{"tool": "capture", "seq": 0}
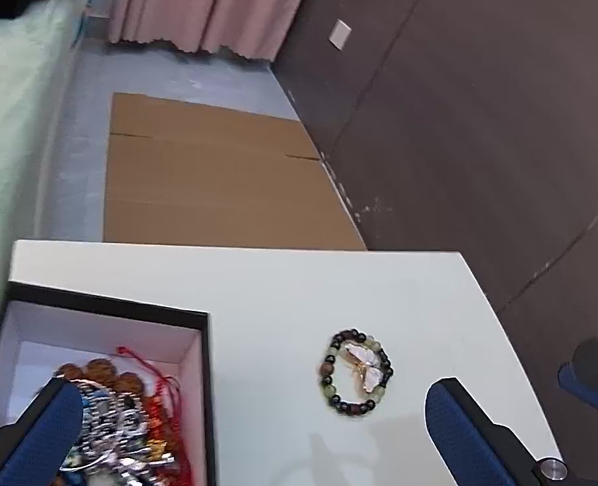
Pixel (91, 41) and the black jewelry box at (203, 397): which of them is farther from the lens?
pixel (91, 41)

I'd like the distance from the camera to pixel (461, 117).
87.2cm

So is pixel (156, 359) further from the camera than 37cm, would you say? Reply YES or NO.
NO

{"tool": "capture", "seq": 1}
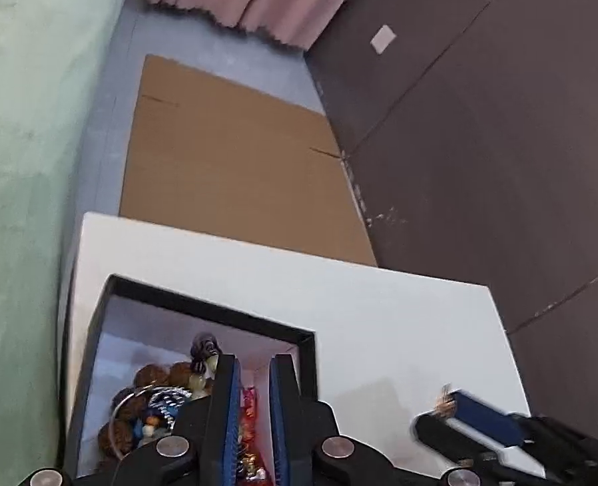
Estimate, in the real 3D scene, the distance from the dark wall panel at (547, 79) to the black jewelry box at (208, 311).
94.1cm

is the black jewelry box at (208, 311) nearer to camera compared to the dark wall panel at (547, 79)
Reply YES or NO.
YES

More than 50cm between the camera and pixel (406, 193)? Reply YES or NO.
YES

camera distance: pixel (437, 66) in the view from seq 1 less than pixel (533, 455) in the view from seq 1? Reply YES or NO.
NO

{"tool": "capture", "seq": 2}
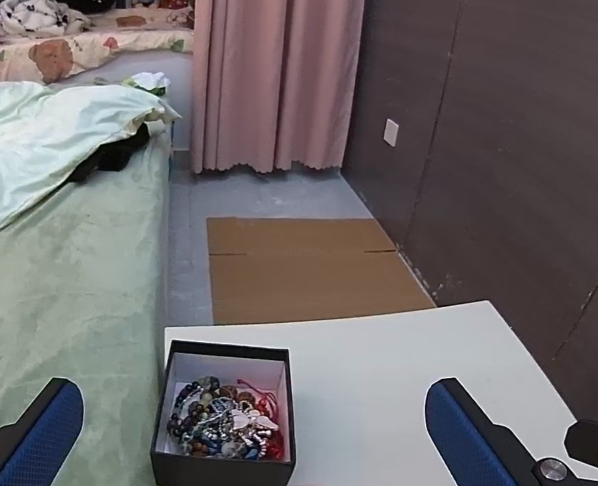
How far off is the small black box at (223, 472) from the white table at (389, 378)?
21.9cm

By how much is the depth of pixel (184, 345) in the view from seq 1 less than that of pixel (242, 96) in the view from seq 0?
126.9cm

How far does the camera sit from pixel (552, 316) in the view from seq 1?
69.0cm

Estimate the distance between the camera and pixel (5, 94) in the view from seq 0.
33.4cm

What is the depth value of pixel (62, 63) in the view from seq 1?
30.2cm

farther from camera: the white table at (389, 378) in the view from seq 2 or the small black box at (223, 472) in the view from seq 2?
the white table

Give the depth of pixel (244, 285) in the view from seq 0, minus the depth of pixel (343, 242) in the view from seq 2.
-121.2cm

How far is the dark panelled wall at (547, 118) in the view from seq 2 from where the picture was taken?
79.5cm

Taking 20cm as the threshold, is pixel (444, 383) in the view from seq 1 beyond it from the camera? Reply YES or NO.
YES

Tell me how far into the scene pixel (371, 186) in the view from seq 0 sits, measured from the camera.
115.0cm

